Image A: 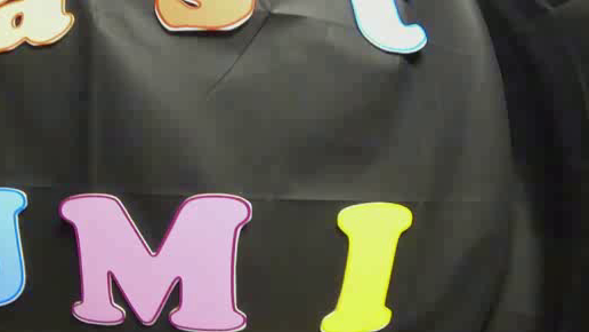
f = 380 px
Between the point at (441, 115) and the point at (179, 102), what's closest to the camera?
The point at (179, 102)
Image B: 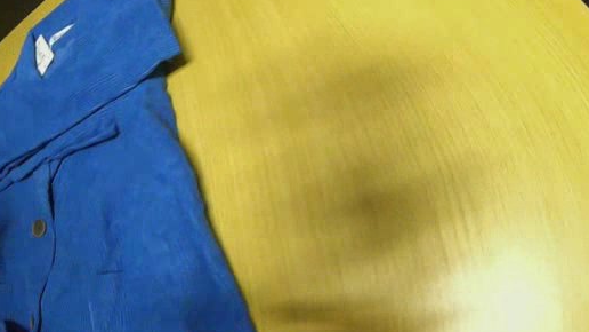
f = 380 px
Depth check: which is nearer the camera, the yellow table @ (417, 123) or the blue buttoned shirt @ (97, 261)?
The yellow table
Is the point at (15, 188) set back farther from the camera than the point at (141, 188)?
Yes
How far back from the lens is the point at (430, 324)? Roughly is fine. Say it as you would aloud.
Nineteen centimetres
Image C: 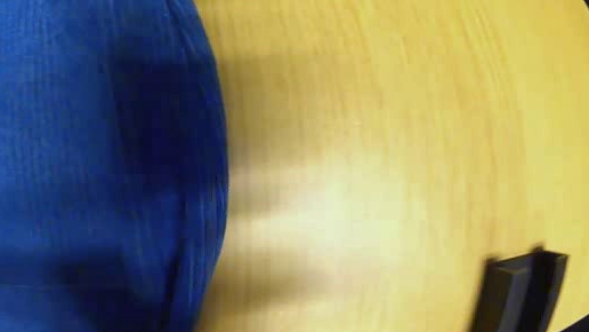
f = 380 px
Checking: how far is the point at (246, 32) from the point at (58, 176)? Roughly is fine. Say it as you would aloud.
Ten centimetres
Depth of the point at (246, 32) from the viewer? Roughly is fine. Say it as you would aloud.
Fourteen centimetres
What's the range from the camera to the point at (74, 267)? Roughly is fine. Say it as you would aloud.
Eleven centimetres
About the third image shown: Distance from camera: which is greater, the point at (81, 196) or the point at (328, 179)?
The point at (328, 179)
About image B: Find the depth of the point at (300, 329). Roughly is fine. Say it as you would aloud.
Twenty-one centimetres
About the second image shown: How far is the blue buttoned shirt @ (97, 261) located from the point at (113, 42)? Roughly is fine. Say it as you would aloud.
Twenty-six centimetres
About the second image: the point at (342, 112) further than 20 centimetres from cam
Yes
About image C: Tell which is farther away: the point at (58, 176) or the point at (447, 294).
The point at (447, 294)
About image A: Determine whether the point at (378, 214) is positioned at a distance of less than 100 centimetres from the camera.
Yes
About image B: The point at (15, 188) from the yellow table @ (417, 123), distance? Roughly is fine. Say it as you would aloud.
Forty-three centimetres
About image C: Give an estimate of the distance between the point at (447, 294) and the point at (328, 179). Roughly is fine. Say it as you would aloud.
Nine centimetres
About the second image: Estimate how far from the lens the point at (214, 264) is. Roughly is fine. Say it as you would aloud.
Twenty-three centimetres
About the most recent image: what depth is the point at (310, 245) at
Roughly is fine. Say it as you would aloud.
Fourteen centimetres
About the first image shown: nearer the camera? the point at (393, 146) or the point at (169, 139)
The point at (169, 139)
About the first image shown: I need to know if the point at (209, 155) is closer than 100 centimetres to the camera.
Yes
